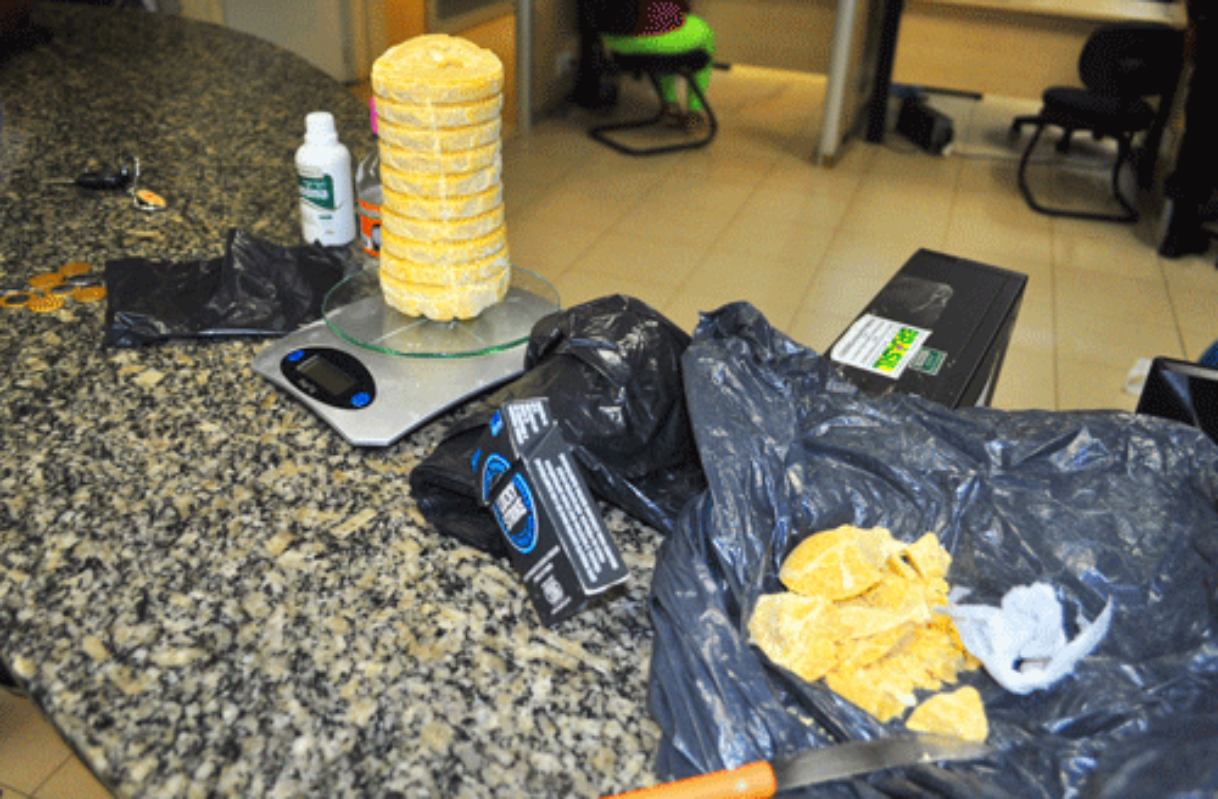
estimated depth of the digital scale - 36 inches
farther object (the compressed yellow block at (437, 71) | the black packaging box at (544, 510)) - The compressed yellow block
the small metal object at (103, 179) to the digital scale at (400, 356) straight line - 17 inches
